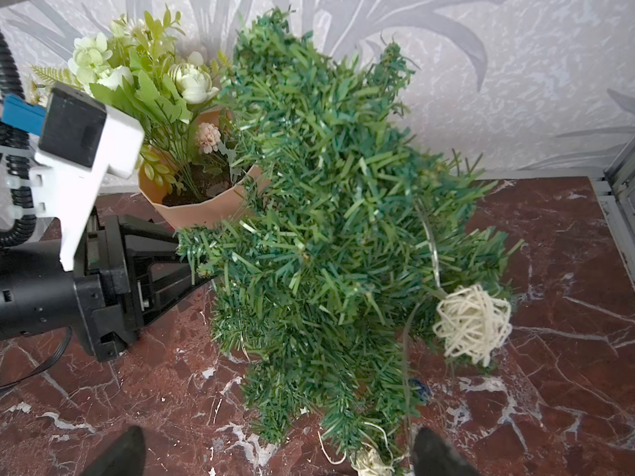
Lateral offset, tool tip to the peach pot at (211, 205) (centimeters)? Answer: 8.7 cm left
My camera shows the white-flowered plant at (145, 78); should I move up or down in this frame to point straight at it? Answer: up
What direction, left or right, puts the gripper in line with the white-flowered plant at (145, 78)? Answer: left
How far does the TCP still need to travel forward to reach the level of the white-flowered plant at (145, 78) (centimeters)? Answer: about 31.6 cm
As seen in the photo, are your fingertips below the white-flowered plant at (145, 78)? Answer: yes
